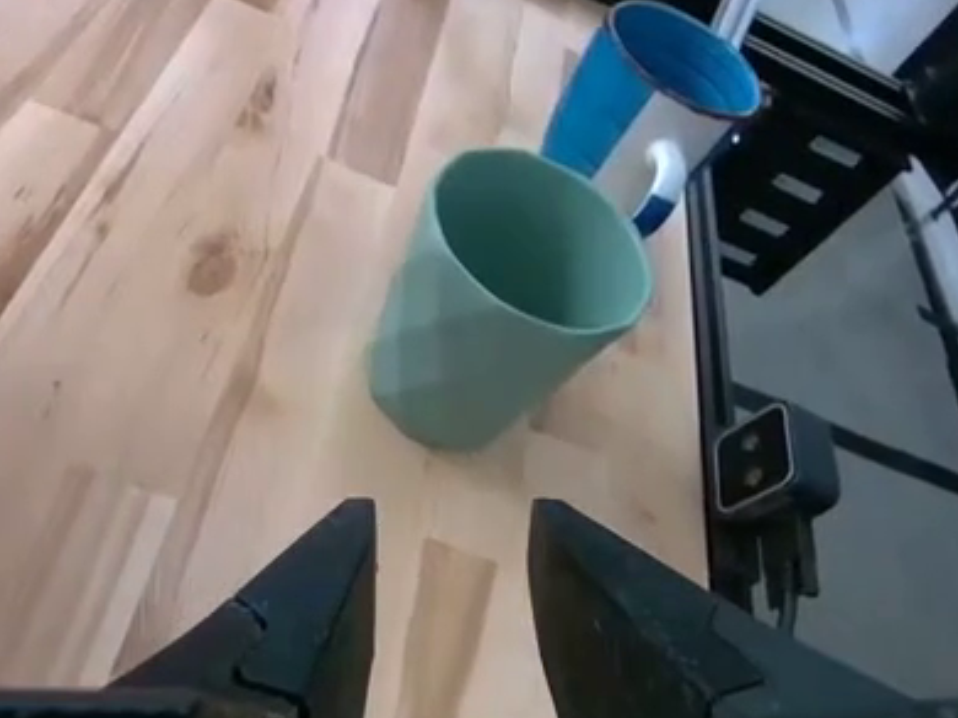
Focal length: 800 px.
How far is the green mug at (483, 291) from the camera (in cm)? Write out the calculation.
Actual size ≈ 11.9 cm
Edges: (371, 385), (600, 195)
Size in pixels = √((600 − 371)² + (385 − 195)²) = 298 px
Depth = focal length × actual size / size in pixels = 800 × 11.9 / 298 = 31.9 cm
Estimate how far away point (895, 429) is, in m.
1.941
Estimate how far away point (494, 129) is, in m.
0.481
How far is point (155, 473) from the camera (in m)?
0.291
